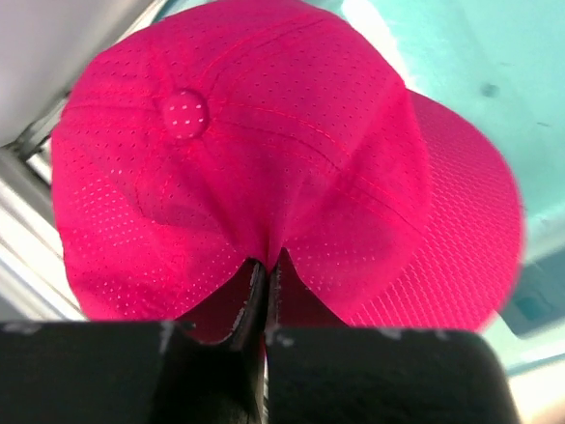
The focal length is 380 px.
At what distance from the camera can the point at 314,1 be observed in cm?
21.9

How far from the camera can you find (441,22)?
0.217 meters

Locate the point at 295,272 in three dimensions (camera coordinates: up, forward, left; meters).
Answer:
(-0.018, 0.112, -0.004)

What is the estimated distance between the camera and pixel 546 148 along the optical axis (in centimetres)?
23.6

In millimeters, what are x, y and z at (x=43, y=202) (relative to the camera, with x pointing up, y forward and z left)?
(8, 301, 190)

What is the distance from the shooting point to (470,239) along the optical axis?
0.158 m

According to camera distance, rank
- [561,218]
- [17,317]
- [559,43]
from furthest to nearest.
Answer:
[17,317] > [561,218] > [559,43]

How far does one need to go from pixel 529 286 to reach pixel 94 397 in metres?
0.256

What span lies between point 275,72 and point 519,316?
19.1 cm

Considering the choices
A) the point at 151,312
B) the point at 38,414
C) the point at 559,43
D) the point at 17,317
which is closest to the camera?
the point at 38,414

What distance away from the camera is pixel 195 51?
0.480 feet

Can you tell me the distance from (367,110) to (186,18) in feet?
0.267

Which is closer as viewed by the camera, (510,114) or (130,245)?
(130,245)

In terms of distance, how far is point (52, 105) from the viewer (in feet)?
0.906

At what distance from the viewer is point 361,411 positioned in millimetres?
29

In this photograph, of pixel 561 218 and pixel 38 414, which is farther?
pixel 561 218

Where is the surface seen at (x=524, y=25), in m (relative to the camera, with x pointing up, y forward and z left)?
(0.107, 0.213, -0.139)

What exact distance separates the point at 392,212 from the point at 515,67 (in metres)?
0.149

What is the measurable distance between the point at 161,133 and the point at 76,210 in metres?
0.042

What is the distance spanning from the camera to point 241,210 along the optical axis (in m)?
0.132

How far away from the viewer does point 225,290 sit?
97 millimetres

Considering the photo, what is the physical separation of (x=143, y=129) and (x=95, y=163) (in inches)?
0.86

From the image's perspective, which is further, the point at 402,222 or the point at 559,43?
the point at 559,43
